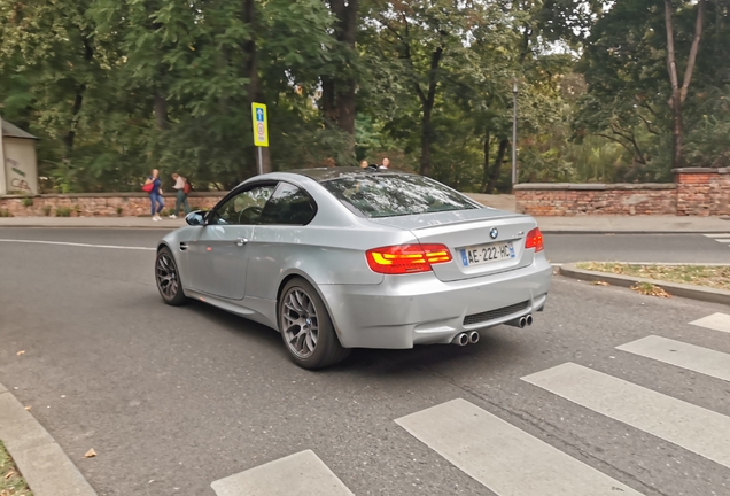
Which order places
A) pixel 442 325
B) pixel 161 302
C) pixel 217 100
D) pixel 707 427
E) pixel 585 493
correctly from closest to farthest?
pixel 585 493 → pixel 707 427 → pixel 442 325 → pixel 161 302 → pixel 217 100

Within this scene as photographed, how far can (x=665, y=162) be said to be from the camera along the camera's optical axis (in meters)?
28.2

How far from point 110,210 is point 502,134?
18.5m

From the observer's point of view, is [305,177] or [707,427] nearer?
[707,427]

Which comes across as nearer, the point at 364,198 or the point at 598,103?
the point at 364,198

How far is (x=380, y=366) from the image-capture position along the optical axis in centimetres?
483

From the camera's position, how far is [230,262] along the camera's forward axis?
5.71 metres

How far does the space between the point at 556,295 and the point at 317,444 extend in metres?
4.60

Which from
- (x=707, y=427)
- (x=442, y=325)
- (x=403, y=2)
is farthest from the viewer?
(x=403, y=2)

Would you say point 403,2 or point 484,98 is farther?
point 484,98

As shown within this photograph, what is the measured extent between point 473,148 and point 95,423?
1450 inches

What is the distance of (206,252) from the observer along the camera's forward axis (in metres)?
6.10

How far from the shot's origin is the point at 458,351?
16.9 ft

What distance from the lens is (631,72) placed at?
2938 centimetres

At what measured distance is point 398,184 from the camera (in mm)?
5367

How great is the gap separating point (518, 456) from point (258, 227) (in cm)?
294

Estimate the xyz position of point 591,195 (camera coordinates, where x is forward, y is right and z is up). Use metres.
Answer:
(18.78, 6.74, 1.55)

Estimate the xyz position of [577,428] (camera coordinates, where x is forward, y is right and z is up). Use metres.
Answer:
(3.65, 1.23, -1.04)

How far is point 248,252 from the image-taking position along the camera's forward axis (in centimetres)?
540

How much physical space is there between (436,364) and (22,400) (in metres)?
2.95

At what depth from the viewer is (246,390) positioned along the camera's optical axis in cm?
442

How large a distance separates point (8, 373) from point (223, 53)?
14.0 m

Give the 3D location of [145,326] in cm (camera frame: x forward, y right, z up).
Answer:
(627, -218, -78)
